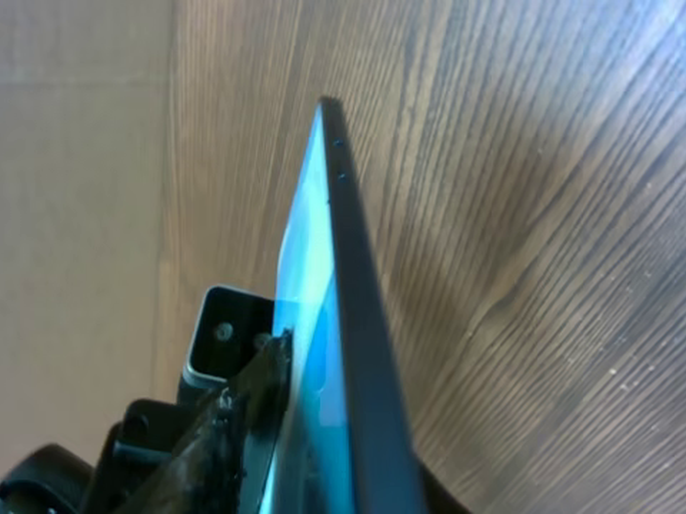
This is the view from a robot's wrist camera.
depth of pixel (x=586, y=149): 263 mm
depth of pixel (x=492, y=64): 278 mm
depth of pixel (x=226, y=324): 202 mm
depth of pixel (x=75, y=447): 654 mm
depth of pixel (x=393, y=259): 364 mm
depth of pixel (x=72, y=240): 477 mm
